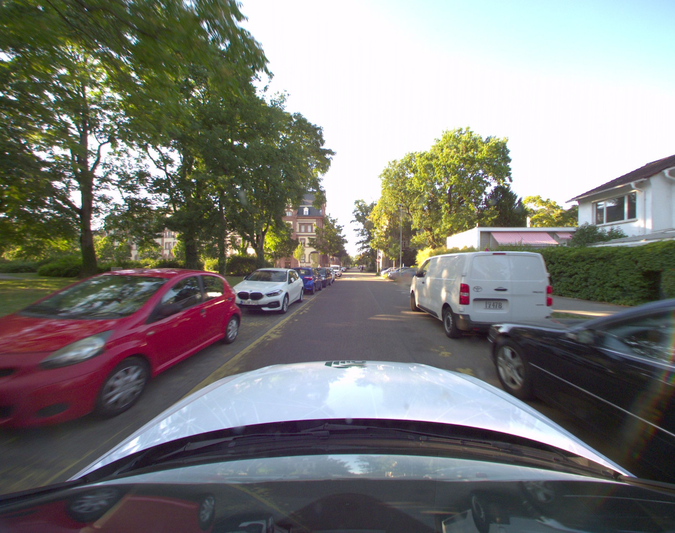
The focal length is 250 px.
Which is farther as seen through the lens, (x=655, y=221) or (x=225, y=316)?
(x=655, y=221)

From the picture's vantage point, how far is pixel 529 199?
53410 mm

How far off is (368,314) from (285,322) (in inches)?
107

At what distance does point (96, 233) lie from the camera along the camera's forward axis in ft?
79.8

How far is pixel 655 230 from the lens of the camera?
12615 millimetres

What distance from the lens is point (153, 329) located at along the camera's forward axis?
302 centimetres

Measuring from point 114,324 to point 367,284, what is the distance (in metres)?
19.4

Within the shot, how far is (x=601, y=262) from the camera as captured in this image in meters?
10.5

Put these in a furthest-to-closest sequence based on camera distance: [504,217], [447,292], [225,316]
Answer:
[504,217], [447,292], [225,316]

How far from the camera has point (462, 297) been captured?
16.7 feet

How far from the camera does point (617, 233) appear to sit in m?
12.5

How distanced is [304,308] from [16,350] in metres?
7.40

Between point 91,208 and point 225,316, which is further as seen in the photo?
point 91,208

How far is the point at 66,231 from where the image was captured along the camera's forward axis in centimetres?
1459

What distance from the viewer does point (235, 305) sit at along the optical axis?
16.7 feet

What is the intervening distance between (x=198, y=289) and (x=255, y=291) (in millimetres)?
3620

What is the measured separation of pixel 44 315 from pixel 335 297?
34.9 feet

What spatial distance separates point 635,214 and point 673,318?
58.2 ft

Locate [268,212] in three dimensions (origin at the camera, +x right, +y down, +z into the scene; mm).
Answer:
(-4795, -3359, 16337)

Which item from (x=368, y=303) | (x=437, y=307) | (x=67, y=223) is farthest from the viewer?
(x=67, y=223)

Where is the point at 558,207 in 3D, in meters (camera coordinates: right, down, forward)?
(42.75, -11.18, 49.93)

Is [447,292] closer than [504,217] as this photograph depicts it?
Yes

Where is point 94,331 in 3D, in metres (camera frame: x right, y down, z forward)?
(-2.50, 0.67, 2.55)
